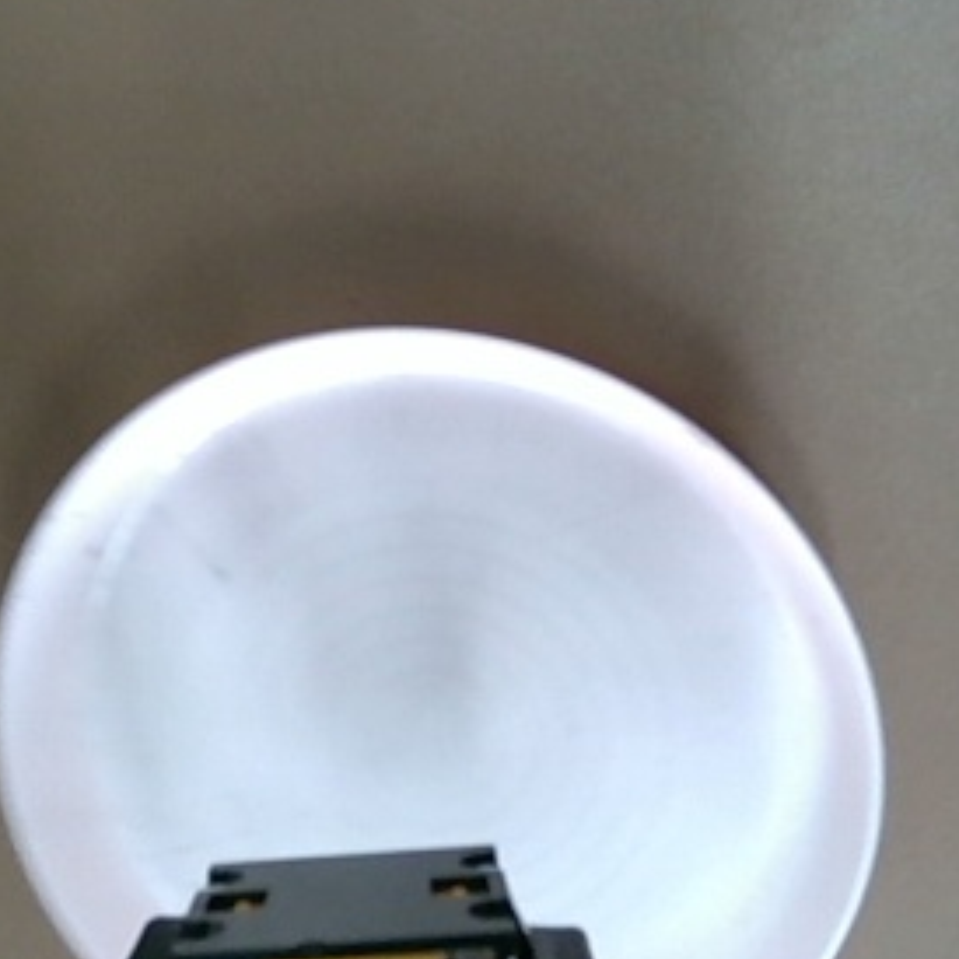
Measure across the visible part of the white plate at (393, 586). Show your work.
Physical size ≈ 18.1 cm
Edge pixels: (2, 617), (879, 743)
Apparent size = √((879 - 2)² + (743 - 617)²) = 886 px
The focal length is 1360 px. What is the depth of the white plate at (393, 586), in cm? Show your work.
Distance = focal length · physical size / apparent size = 1360 · 18.1 / 886 = 27.8 cm
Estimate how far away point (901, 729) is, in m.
0.277
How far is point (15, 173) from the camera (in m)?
0.274
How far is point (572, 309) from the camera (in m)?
0.264
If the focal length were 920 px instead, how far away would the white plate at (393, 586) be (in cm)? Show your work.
Distance = focal length · physical size / apparent size = 920 · 18.1 / 886 = 18.8 cm
